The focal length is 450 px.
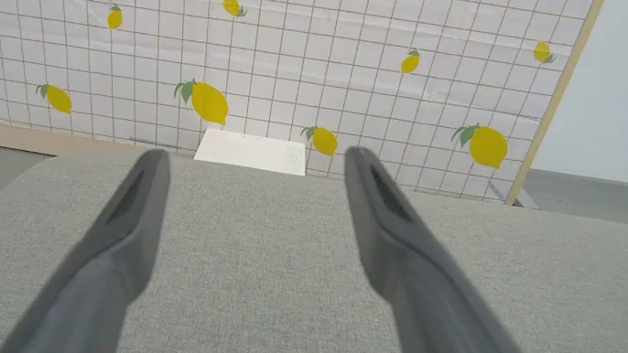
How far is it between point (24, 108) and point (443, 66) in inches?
33.76

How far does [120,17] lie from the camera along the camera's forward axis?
0.78 m

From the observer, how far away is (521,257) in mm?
394

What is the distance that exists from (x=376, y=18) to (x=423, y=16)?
3.14 inches

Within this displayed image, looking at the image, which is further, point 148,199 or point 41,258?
point 41,258

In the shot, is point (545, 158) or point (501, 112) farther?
point (545, 158)

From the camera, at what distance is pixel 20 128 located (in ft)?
2.95

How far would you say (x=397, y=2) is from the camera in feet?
2.61

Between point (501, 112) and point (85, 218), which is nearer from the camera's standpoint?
point (85, 218)

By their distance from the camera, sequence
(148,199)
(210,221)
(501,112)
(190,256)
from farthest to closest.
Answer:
1. (501,112)
2. (210,221)
3. (190,256)
4. (148,199)

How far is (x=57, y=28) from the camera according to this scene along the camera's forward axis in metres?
0.79

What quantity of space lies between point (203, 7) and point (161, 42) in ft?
0.36

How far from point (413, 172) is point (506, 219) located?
534 millimetres

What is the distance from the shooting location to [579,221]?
470 mm

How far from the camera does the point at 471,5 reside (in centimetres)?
80.5

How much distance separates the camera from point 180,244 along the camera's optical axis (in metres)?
0.33

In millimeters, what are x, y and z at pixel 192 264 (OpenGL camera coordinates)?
(-86, -63, -317)

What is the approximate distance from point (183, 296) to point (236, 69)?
24.75 inches

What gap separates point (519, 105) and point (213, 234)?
2.437 feet

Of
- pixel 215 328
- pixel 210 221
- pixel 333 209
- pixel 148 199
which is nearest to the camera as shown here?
pixel 148 199

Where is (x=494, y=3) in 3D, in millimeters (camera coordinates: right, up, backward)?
(307, 299, -804)

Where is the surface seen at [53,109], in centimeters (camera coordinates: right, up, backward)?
(-55.3, 14.1, -87.7)

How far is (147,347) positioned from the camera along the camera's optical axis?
25.8 centimetres
